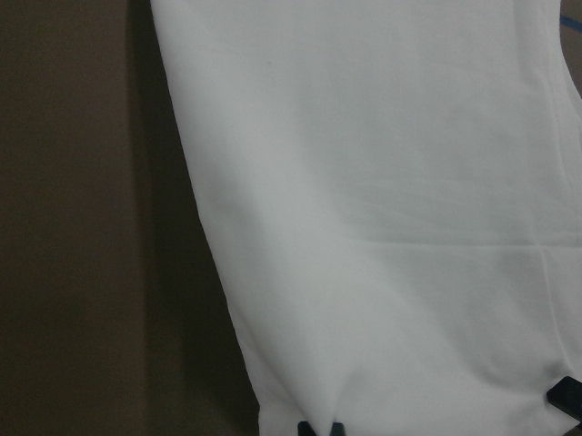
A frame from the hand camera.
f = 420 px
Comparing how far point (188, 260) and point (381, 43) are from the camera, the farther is point (381, 43).
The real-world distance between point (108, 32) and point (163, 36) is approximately one inch.
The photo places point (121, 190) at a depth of eight inches.
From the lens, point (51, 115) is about eight inches away.
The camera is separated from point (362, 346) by nine inches.
